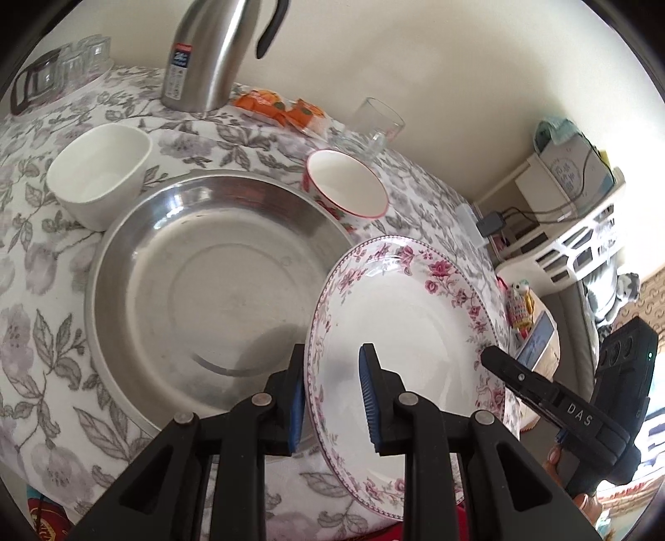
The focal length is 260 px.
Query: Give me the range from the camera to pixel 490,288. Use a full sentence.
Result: Measured from the camera, pixel 490,288 is 50.1 cm away.
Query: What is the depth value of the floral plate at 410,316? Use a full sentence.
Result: The picture puts the floral plate at 410,316 at a depth of 18.2 cm.
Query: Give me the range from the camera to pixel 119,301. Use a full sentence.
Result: Looking through the camera, pixel 119,301 is about 13.8 cm away.
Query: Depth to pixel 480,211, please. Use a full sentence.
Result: The depth of pixel 480,211 is 68.6 cm.
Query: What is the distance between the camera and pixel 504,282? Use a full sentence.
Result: In camera coordinates, pixel 504,282 has a depth of 57.1 cm.
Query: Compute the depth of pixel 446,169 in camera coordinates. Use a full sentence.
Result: From where the picture was taken, pixel 446,169 is about 61.8 cm away.
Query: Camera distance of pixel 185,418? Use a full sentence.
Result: From the lens, pixel 185,418 is about 6.3 cm away.
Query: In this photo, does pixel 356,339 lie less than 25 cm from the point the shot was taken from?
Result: yep
